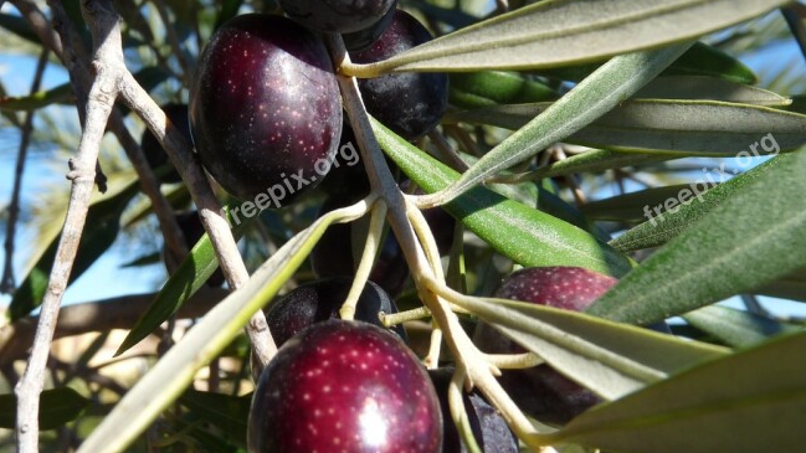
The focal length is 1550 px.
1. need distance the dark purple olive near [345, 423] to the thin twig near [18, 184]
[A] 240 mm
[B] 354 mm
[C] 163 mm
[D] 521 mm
C
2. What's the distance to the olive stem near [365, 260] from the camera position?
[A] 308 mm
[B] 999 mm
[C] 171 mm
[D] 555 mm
C
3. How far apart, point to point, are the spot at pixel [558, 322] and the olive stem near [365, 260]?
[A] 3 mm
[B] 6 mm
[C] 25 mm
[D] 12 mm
C
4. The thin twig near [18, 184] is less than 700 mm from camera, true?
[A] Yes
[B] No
A
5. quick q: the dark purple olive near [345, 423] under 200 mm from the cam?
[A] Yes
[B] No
A
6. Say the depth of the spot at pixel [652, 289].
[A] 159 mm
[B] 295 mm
A
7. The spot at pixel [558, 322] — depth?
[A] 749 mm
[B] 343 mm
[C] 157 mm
C
